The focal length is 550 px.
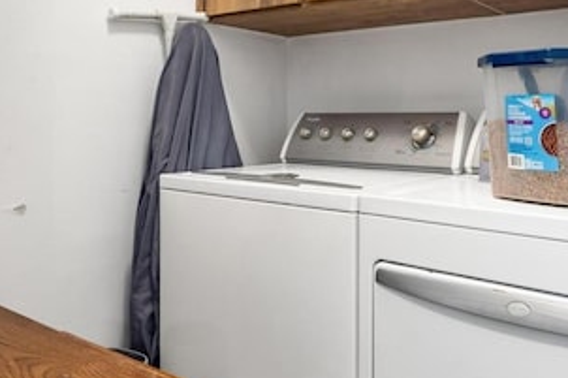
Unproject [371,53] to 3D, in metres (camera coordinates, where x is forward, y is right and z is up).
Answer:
(1.88, 0.31, 0.48)

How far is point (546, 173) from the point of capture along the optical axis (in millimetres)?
1000

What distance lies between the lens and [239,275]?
54.2 inches

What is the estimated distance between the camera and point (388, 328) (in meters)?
1.12

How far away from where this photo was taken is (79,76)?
5.11ft

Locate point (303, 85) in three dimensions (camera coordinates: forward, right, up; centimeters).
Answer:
(209, 8, 40)

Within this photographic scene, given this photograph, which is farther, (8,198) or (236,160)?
(236,160)

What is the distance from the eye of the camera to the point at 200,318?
149 centimetres

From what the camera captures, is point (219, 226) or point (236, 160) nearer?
point (219, 226)

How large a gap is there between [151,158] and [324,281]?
75cm

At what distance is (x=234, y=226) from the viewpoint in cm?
138

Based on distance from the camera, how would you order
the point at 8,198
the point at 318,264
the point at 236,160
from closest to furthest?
1. the point at 318,264
2. the point at 8,198
3. the point at 236,160

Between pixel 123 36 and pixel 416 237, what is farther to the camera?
pixel 123 36

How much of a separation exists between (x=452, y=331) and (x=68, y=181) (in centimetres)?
108

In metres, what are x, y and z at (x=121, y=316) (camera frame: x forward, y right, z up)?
(1.75, -0.47, -0.36)

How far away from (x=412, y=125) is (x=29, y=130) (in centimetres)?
104

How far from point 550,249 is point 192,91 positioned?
1134mm

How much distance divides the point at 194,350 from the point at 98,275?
0.38 m

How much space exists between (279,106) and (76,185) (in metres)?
0.83

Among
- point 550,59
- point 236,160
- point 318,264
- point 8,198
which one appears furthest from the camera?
point 236,160

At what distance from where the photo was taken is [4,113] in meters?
1.42

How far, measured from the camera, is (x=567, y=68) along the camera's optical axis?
0.98 metres

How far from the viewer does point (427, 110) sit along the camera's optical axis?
176cm
